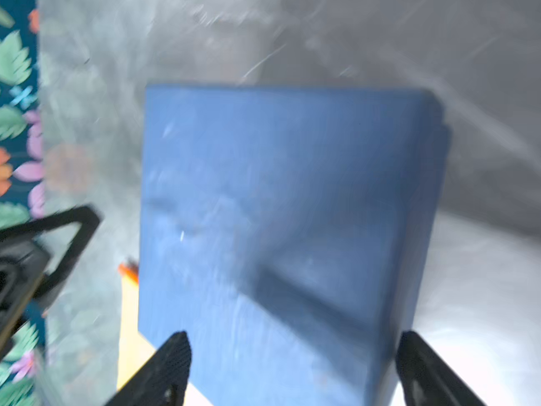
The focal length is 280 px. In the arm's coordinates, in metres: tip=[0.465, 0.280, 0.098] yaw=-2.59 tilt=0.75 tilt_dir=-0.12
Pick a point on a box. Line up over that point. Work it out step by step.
Box: pixel (284, 203)
Where the gripper would land: (294, 341)
Gap right in the image ≈ -0.003 m
Gap up in the image ≈ 0.044 m
Image right, in the arm's axes = (cos(yaw), sin(yaw)) = (cos(-2.59), sin(-2.59)) = (-0.852, -0.524)
Image up, in the arm's axes = (-sin(yaw), cos(yaw)) = (0.524, -0.852)
Move = gap right · image right + gap up · image up = -0.003 · (-0.852, -0.524) + 0.044 · (0.524, -0.852) = (0.026, -0.036) m
Goal = tip + move = (0.465, 0.280) + (0.026, -0.036) = (0.491, 0.244) m
Distance to move = √(0.026² + (-0.036)²) = 0.044 m
Already lined up (within 0.02 m)? 0.044 ≥ 0.02, so no
